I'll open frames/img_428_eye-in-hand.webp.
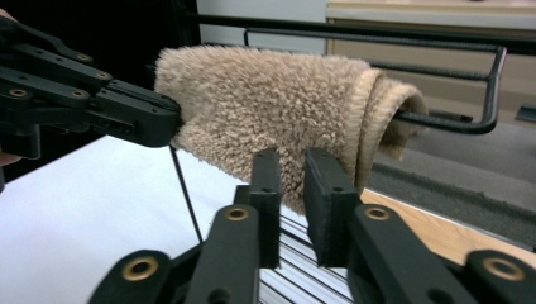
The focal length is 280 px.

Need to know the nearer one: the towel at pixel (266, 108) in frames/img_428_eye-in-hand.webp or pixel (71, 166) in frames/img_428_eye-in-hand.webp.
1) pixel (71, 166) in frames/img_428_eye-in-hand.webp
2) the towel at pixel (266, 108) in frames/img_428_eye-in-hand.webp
2)

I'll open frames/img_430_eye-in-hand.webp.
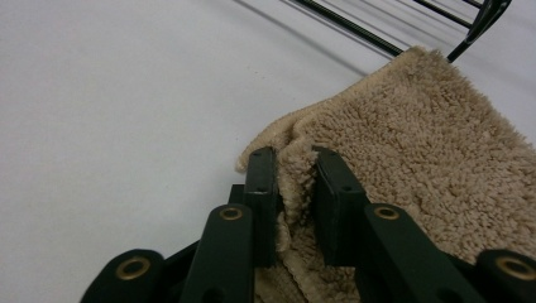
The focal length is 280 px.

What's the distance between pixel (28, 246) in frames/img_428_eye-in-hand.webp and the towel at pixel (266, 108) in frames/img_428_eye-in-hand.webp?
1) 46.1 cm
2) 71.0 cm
1)

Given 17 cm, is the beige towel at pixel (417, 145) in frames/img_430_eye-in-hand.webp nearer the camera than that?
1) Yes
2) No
1)

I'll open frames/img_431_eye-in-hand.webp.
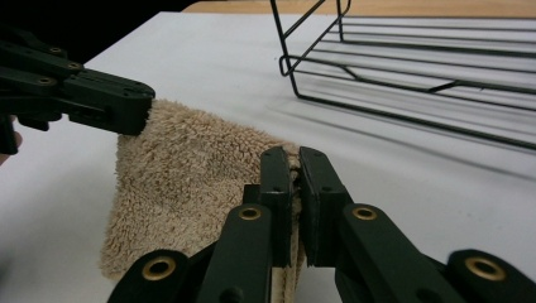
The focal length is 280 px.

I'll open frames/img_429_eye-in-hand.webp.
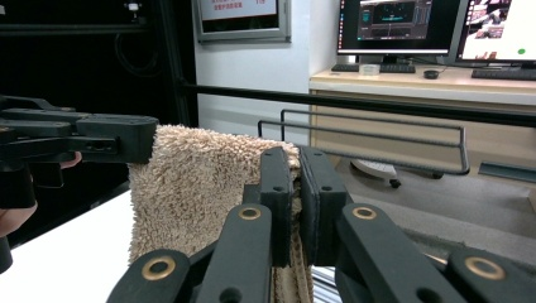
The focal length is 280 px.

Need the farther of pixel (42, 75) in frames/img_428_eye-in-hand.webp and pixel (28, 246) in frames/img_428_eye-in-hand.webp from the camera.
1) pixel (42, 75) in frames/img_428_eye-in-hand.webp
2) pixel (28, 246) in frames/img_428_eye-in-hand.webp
2)

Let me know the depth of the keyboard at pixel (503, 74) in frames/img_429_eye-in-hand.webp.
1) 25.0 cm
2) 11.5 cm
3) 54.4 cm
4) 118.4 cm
4)

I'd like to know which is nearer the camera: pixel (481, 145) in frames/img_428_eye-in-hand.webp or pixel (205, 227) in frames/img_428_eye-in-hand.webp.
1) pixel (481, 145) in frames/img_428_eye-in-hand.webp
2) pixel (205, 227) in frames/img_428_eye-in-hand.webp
2)

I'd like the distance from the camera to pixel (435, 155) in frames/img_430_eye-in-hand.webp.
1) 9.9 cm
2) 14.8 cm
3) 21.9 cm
1)

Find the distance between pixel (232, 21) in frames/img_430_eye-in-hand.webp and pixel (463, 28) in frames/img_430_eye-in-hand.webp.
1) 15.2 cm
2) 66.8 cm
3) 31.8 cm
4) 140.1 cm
1)

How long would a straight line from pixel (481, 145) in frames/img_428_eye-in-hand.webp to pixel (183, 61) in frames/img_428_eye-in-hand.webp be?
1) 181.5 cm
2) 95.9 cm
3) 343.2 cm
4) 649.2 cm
1)

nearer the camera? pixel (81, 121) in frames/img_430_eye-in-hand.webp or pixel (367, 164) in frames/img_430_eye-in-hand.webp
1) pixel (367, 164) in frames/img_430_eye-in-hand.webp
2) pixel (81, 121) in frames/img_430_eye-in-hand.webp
1)

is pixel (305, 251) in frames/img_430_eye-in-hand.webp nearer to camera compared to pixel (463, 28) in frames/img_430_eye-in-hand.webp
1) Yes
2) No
1)

